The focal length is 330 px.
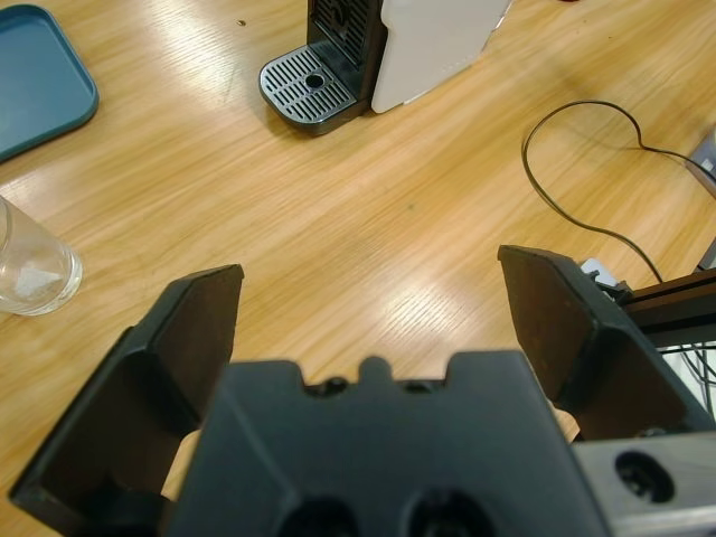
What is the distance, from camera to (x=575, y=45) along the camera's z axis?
479 millimetres

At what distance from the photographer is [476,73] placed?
42.2 centimetres

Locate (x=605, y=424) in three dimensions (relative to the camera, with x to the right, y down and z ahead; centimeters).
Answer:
(5.6, 3.1, 7.7)

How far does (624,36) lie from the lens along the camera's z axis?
514 mm

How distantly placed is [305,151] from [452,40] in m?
0.190

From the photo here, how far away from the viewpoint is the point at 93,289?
0.270 m

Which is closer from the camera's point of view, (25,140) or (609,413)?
(609,413)

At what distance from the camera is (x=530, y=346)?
100mm

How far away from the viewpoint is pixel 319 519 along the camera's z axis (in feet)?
0.141

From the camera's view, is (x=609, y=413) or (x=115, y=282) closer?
(x=609, y=413)

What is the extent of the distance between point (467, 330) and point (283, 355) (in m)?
0.176

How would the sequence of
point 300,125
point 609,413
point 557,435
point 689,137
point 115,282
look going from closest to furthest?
point 557,435, point 609,413, point 115,282, point 300,125, point 689,137

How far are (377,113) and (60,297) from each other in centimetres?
34.5

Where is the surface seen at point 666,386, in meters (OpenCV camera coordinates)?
(0.057, 0.018, 0.062)

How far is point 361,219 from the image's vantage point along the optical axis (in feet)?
1.101

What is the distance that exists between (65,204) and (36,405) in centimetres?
16.6

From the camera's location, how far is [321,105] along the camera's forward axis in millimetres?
332

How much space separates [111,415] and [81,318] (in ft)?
0.862

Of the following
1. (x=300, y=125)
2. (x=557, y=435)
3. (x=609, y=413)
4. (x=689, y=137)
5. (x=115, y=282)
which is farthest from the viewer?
(x=689, y=137)

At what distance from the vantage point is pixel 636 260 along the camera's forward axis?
39.3cm

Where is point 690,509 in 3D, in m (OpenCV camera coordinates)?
(0.043, 0.029, 0.042)

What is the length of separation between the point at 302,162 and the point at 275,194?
0.150 feet
